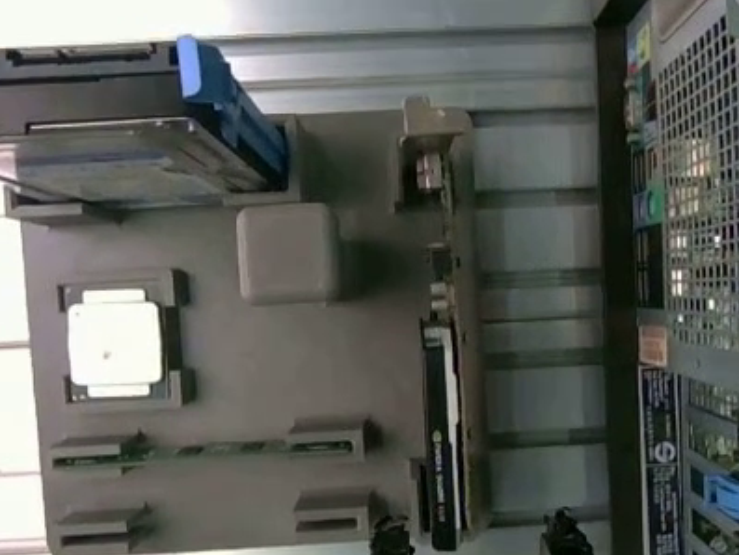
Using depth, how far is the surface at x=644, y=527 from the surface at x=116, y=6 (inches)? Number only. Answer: 14.1
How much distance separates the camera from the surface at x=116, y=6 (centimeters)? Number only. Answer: 37.7
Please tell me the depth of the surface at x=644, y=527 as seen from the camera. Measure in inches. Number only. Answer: 13.1
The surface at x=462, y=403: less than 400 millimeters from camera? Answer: yep
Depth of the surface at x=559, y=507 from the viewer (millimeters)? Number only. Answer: 353
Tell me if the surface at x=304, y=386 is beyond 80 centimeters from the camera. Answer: nope
